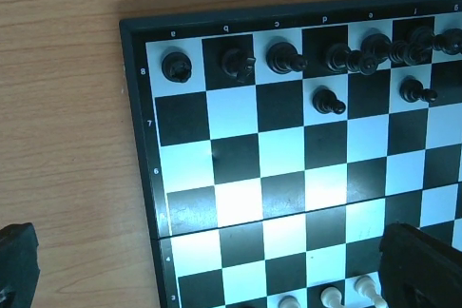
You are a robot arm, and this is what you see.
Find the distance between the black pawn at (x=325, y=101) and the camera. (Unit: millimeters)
Close to 237 millimeters.

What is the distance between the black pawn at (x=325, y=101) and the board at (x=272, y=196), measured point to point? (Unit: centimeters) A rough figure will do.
~7 centimeters

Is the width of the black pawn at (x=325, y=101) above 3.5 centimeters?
no

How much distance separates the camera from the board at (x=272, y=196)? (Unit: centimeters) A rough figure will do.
Close to 25 centimeters.

